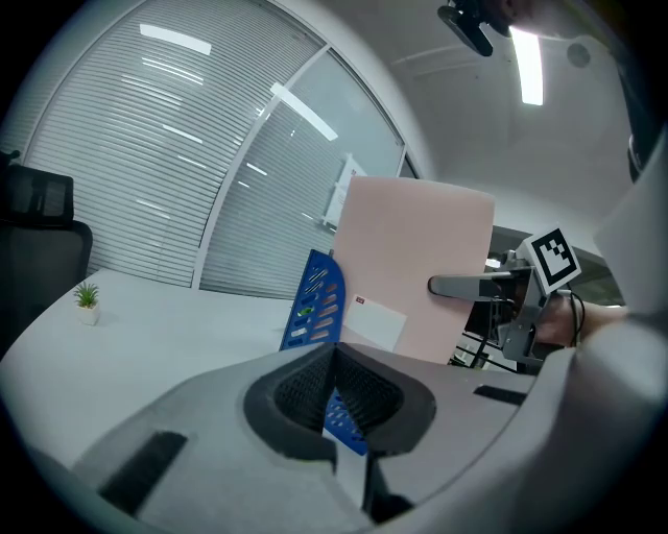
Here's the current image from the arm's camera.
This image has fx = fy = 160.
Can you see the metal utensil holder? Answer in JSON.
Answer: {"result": false}
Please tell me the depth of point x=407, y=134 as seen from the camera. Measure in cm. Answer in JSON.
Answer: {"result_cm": 122.3}
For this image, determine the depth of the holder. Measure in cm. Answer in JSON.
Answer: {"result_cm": 28.6}
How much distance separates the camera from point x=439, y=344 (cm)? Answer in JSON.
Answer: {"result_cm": 17.7}
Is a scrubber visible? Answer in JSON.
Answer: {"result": false}
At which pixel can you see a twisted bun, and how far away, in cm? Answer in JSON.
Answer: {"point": null, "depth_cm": null}
